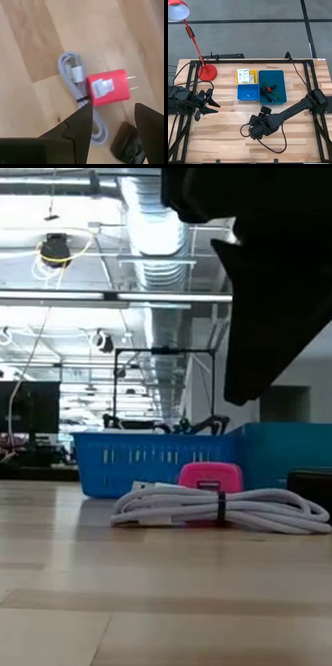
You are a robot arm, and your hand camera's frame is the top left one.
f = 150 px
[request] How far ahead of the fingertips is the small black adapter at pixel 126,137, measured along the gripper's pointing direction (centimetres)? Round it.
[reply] Still 4 cm.
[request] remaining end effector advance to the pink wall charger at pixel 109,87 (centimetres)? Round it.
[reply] 4 cm forward.
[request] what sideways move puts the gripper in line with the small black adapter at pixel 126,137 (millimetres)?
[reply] Looks like 18 mm right.
